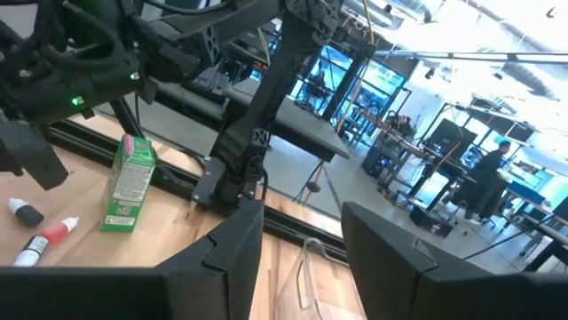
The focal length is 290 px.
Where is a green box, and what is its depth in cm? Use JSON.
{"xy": [135, 160], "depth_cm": 37.0}
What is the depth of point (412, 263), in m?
0.061
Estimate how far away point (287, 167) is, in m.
3.501
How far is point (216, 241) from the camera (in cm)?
7.1
